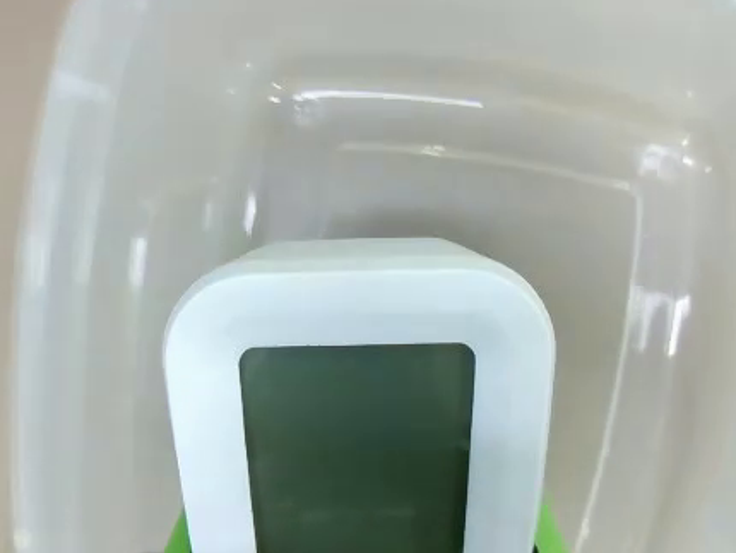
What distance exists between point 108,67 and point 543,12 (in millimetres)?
146

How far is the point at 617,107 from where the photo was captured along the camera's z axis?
200 mm

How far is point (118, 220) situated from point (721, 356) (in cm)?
23.0

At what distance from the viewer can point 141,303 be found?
0.704ft

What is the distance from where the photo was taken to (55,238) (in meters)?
0.111

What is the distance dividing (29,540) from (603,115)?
0.937 ft

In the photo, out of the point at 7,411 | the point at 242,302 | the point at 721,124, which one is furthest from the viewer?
the point at 7,411

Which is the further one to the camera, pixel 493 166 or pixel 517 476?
pixel 493 166

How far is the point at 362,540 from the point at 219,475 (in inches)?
1.08

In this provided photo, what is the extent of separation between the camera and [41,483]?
0.222m

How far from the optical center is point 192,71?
208mm

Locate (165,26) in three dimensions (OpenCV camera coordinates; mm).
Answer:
(-72, -93, 207)

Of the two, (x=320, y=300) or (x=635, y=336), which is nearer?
(x=320, y=300)

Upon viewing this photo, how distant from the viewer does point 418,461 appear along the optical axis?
0.326 ft

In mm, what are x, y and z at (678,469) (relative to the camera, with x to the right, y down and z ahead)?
(123, 73, 215)

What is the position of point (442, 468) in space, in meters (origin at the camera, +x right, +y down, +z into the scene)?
(0.013, 0.032, 0.100)

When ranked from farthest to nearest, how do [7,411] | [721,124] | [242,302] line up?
[7,411]
[721,124]
[242,302]

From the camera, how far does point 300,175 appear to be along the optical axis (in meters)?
0.208

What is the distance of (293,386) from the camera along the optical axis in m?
0.098

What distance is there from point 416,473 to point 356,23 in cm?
15.9

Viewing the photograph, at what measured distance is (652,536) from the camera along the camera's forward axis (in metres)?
0.219

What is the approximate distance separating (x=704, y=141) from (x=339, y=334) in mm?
173
